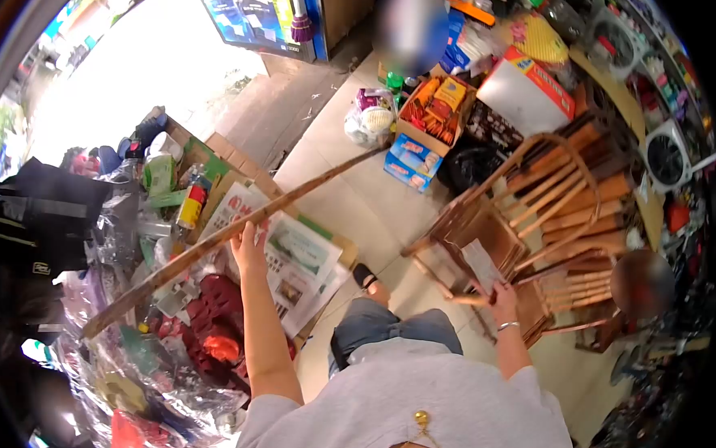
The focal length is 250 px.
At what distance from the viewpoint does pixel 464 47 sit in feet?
2.766

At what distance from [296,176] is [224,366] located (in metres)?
1.146

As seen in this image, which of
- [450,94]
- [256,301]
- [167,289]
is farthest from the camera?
[450,94]

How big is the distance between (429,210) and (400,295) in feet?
1.695

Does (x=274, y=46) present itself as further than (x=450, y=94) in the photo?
Yes

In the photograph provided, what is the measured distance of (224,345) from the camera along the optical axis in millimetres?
489

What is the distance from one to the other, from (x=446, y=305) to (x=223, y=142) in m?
1.405

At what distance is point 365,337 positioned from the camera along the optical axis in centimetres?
53.8

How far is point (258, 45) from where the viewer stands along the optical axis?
1.526 m

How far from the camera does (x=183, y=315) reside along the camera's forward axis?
506mm

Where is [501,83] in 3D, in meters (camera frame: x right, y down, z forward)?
(0.638, -0.610, 0.827)

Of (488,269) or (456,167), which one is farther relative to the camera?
(456,167)

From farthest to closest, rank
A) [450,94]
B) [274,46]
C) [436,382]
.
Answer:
[274,46] > [450,94] > [436,382]

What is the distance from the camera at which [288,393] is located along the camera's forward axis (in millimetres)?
318

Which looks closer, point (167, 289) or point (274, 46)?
point (167, 289)

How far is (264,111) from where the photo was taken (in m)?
1.565

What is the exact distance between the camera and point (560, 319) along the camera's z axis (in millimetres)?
1179

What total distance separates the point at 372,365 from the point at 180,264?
0.340 m

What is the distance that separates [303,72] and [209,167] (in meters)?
1.419

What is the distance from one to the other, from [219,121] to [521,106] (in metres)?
2.386

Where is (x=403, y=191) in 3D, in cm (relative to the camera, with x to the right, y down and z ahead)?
(26.8, -18.8, 142.8)

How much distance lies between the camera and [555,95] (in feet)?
2.329

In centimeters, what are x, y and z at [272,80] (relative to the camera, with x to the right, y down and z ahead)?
(-75.8, -130.1, 188.2)
